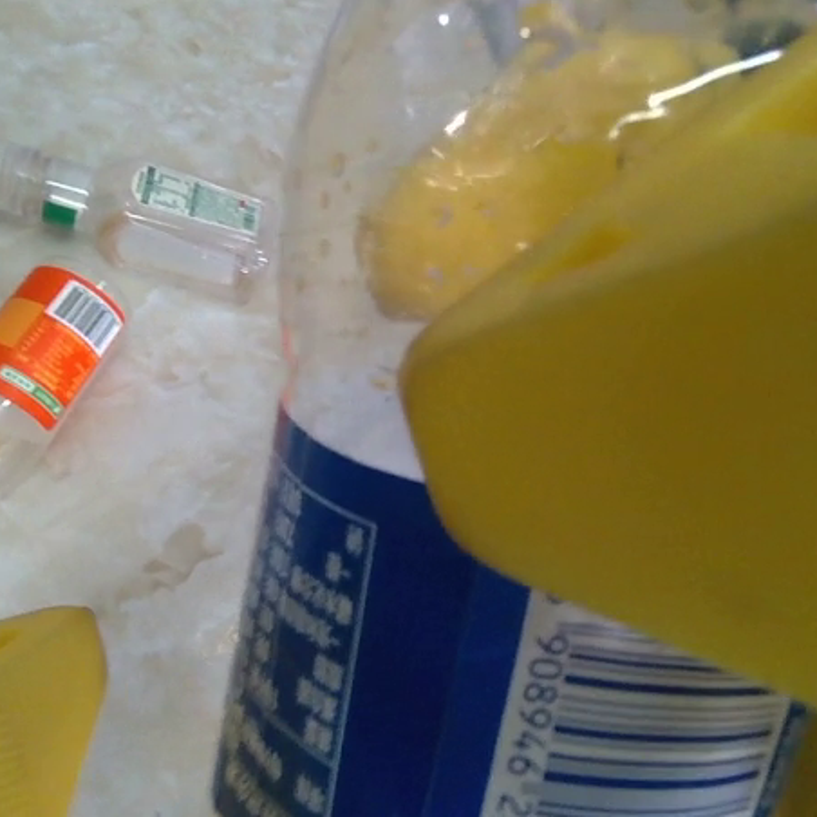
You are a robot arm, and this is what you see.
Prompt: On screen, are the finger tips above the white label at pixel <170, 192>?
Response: no

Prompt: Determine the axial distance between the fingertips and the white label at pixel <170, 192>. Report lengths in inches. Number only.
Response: 14.3

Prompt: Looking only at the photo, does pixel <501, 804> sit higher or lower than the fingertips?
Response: lower

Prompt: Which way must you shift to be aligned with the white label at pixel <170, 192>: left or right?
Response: left

